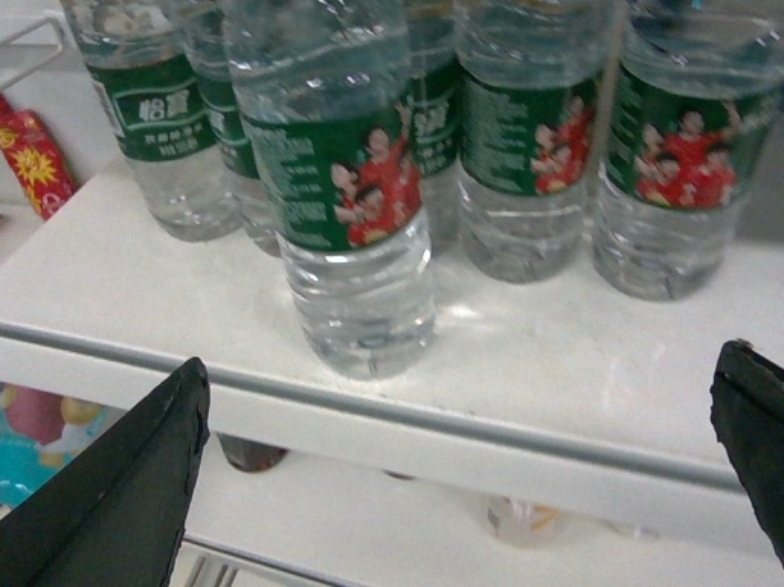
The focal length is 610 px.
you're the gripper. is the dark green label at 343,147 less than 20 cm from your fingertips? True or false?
true
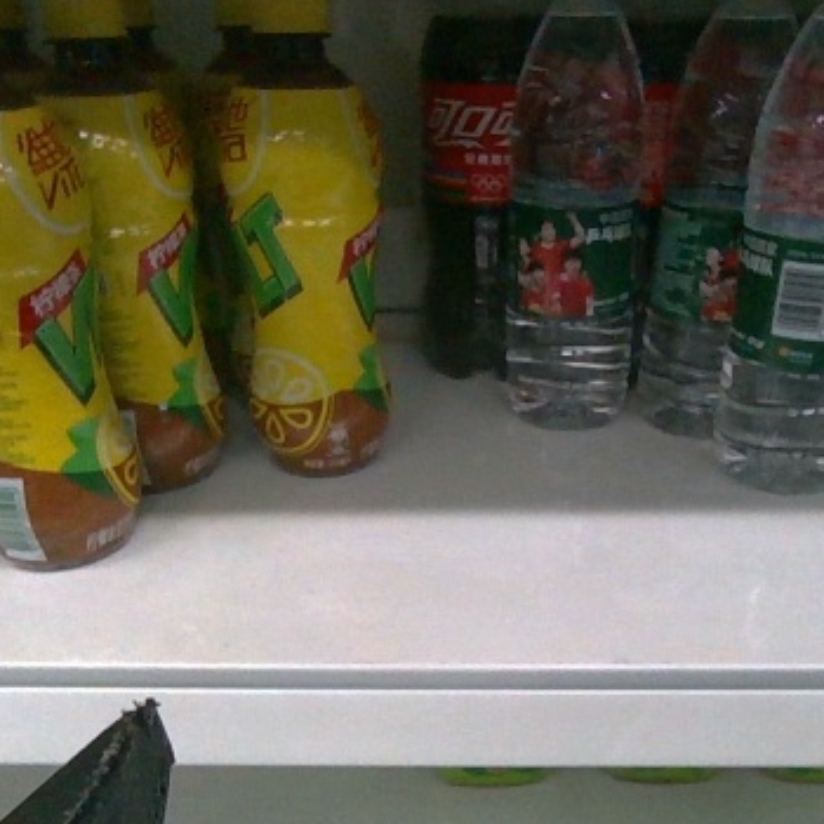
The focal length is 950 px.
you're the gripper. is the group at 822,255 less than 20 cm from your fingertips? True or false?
false
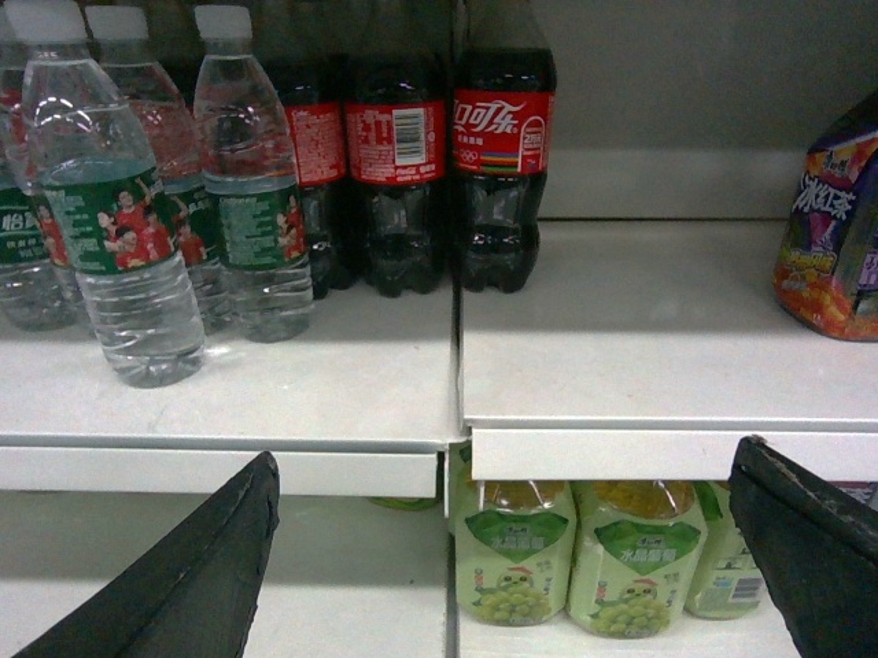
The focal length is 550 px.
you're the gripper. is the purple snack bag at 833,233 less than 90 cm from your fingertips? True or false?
true
